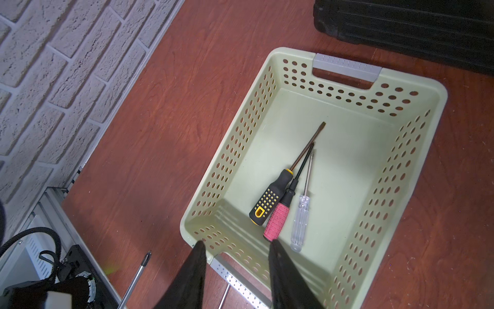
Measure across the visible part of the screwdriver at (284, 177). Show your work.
Actual size ≈ 19.1 cm
Opposite edges: (253, 222), (324, 122)
Size in the image = √((324 - 253)² + (222 - 122)²) = 123 px
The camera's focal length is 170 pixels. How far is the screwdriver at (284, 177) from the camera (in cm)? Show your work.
Depth = focal length × actual size / size in the image = 170 × 19.1 / 123 = 26.4 cm
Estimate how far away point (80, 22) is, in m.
0.43
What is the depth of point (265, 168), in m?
0.30
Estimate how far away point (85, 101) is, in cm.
49.9
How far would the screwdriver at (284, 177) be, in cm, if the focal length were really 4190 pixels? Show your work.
Depth = focal length × actual size / size in the image = 4190 × 19.1 / 123 = 650.6 cm
